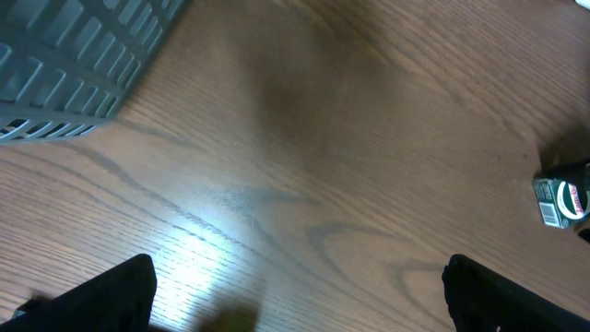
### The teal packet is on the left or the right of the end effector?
right

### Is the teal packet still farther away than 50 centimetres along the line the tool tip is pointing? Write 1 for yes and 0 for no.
0

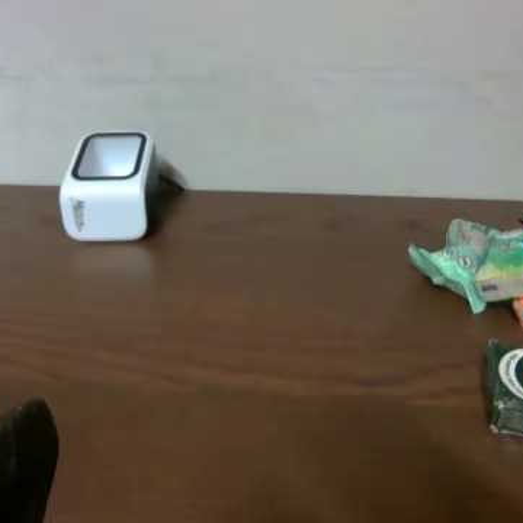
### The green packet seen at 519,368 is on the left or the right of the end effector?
right

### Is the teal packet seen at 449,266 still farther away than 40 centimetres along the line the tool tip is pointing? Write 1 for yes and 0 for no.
0

